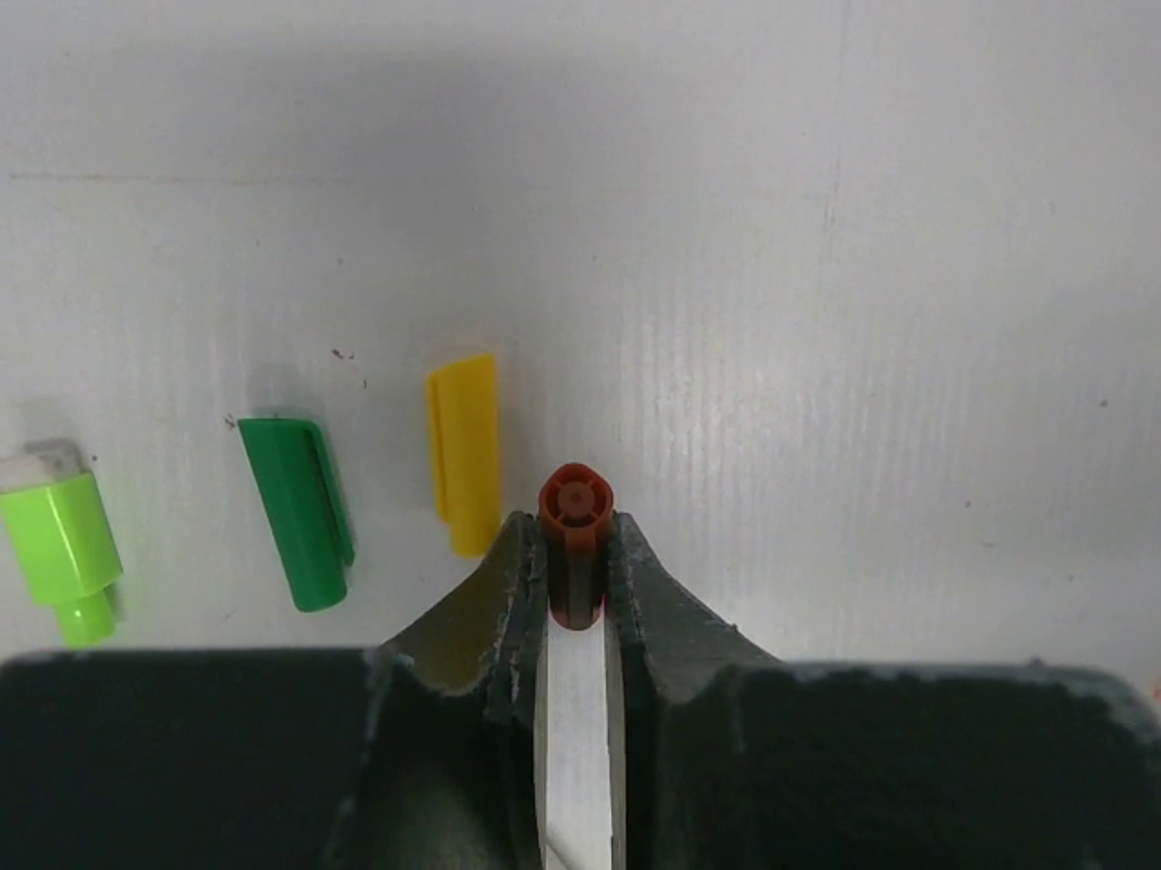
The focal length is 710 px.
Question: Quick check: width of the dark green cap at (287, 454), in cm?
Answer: 1.4 centimetres.

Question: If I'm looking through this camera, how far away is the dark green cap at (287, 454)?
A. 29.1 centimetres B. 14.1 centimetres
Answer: B.

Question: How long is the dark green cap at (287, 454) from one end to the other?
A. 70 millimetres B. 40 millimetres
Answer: B.

